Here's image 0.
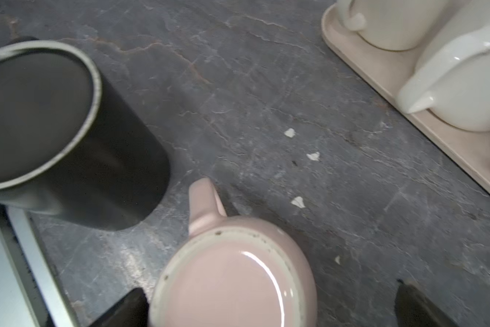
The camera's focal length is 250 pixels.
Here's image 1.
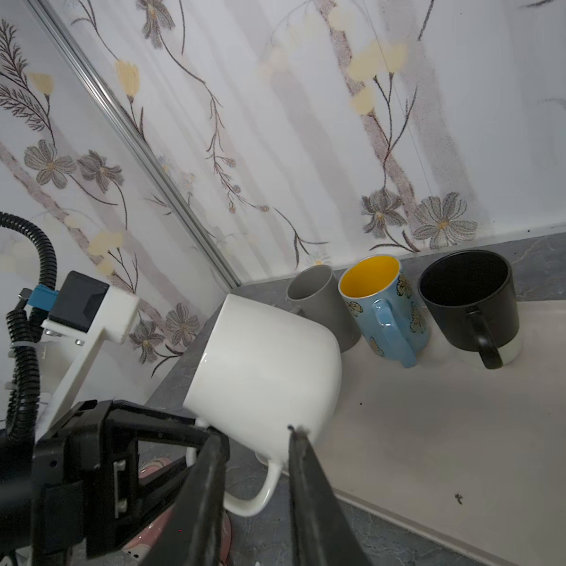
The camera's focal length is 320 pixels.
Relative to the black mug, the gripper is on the left.
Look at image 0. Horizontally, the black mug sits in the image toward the left.
